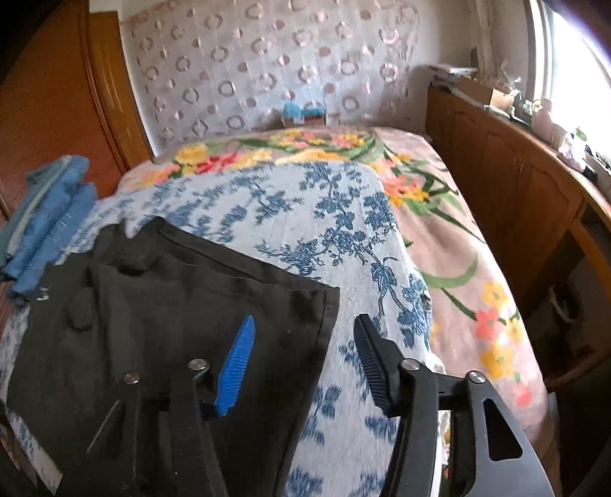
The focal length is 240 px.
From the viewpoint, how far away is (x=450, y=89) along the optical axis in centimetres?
112.4

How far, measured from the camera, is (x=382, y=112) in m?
1.45

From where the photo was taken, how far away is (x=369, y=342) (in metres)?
0.10

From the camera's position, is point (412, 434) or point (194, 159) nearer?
point (412, 434)

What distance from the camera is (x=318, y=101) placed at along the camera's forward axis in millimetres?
1465

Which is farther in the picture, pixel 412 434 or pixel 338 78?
pixel 338 78

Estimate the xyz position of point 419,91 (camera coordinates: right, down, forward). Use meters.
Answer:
(0.897, -1.304, 1.262)

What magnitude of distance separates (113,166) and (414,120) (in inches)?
78.19

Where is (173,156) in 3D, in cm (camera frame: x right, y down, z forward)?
(-53.4, -49.3, 88.2)

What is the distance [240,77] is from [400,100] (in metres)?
1.18

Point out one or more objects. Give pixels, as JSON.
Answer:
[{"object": "pants", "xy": [172, 325]}]

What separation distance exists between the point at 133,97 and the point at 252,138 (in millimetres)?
1613

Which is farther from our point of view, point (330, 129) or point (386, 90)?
point (386, 90)

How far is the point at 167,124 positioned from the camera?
1609 millimetres

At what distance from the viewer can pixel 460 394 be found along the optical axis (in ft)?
0.19

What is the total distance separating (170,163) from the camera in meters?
0.82

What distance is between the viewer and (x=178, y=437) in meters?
0.04

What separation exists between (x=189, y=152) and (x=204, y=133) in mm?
1076
